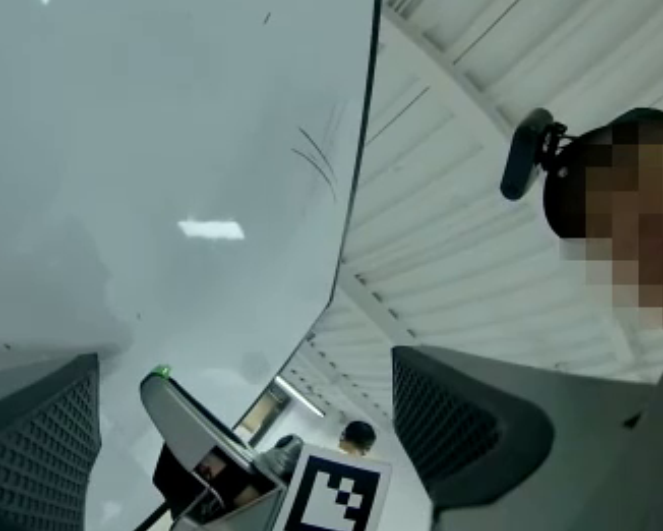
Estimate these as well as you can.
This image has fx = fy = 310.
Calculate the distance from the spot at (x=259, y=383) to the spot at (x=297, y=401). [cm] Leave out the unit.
519.3

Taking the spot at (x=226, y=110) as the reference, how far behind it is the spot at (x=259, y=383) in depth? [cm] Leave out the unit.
49.3

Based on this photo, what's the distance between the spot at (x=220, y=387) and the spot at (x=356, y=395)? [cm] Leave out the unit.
455.5

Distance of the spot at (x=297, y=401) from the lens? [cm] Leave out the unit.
540.2

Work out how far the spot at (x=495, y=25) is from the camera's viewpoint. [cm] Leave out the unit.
111.8

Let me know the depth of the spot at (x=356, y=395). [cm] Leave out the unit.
464.4

